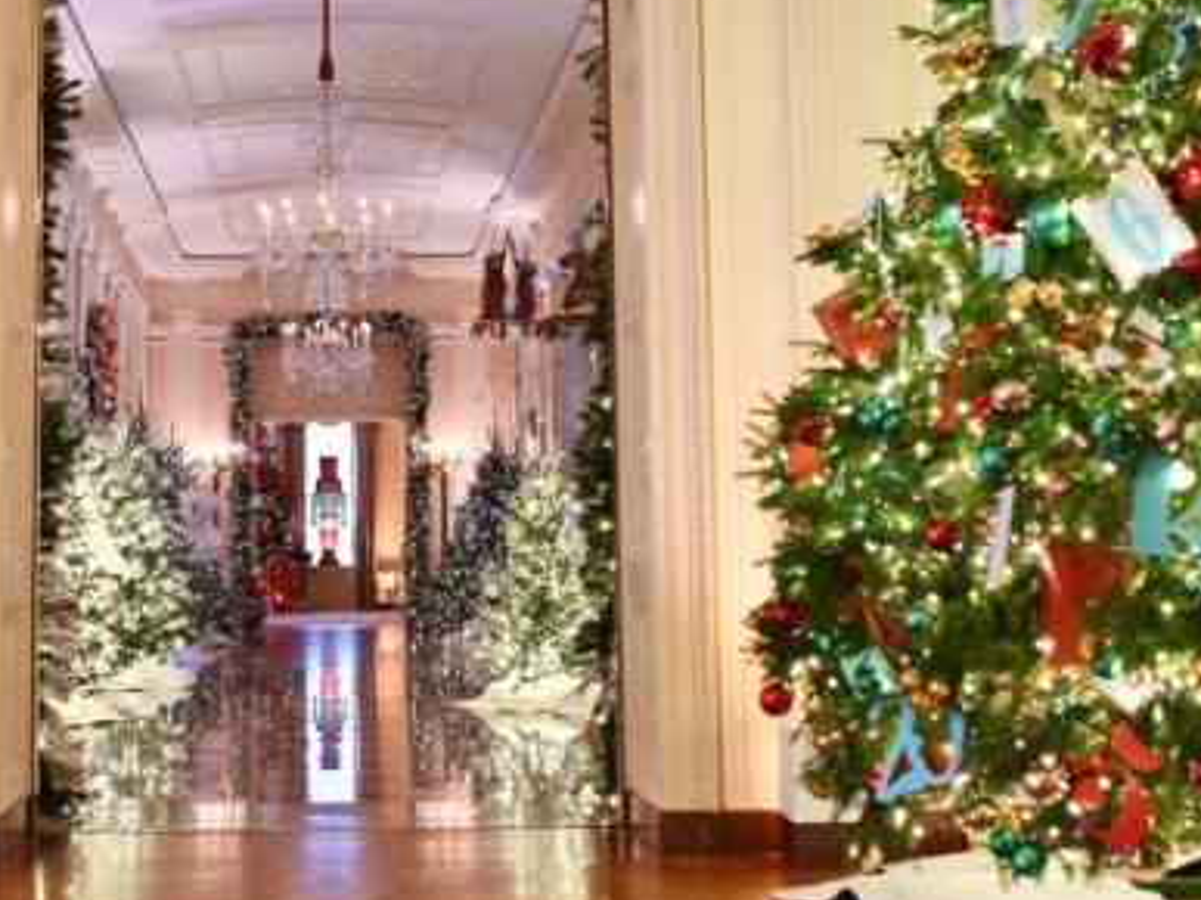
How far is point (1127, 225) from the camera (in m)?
4.449
